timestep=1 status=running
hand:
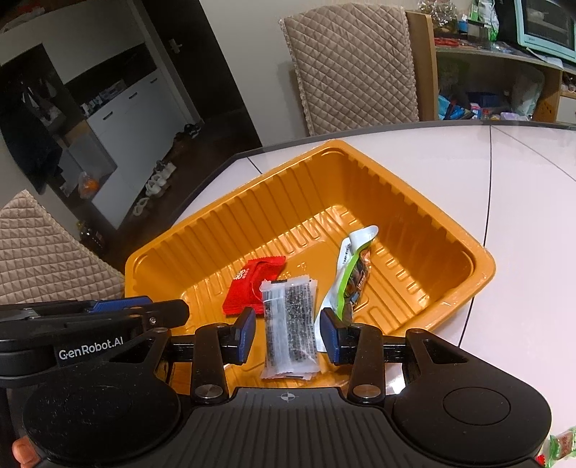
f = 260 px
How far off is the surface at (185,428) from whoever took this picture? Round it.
4 centimetres

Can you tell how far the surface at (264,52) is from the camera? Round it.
94 centimetres

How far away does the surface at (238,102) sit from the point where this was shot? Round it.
252 centimetres

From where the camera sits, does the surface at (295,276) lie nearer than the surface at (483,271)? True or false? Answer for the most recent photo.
false

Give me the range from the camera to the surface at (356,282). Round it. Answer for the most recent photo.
21 centimetres

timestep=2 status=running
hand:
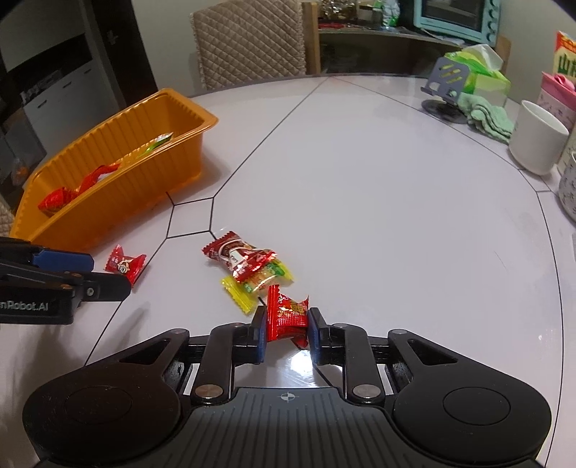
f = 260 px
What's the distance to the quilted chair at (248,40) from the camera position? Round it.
81 centimetres

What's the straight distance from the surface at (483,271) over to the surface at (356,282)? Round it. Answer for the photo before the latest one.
10 centimetres

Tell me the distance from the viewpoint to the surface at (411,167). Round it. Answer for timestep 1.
32 centimetres

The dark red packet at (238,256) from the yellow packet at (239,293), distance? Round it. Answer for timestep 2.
3 centimetres

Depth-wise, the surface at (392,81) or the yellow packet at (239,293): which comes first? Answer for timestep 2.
the yellow packet at (239,293)

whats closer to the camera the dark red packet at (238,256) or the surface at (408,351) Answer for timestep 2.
the surface at (408,351)

